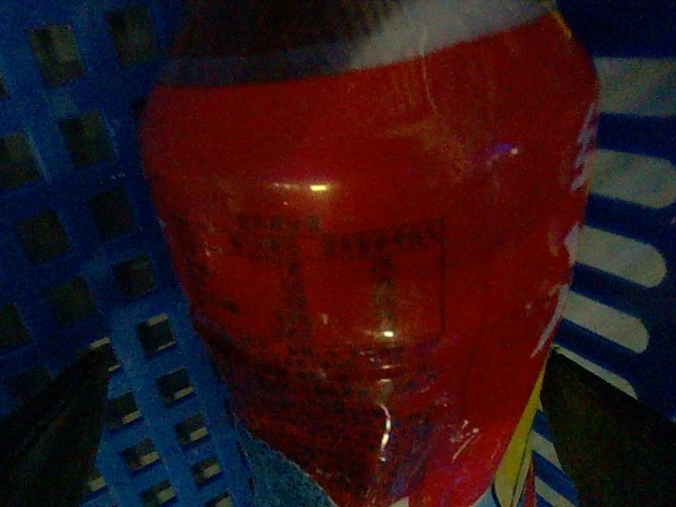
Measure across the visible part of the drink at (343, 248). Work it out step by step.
Actual size ≈ 5.5 cm
Edges: (170, 248), (573, 248)
Apparent size = 573 - 170 = 403 px
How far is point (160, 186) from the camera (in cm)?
7.0
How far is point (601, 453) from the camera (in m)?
0.08
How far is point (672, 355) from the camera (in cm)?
9.4
